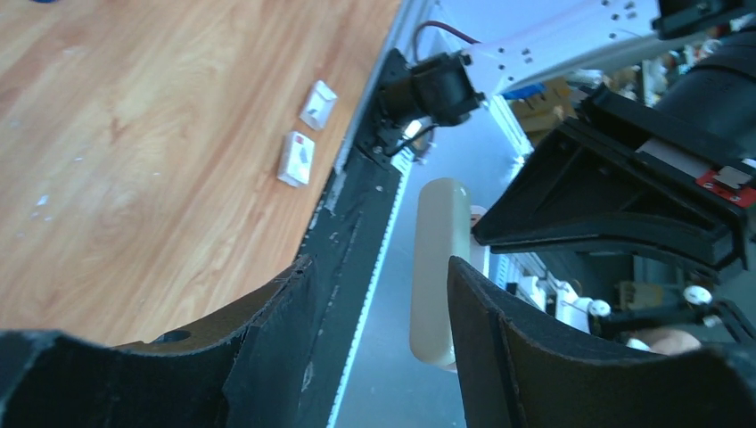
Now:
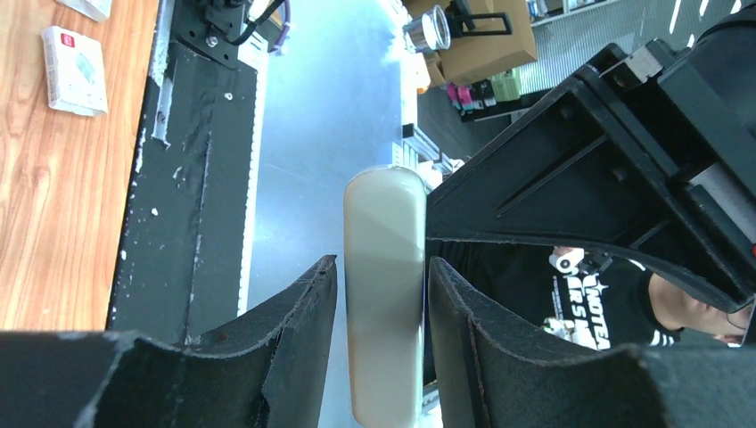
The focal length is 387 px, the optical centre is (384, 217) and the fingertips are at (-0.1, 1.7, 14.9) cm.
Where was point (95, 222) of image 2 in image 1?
[278, 256]
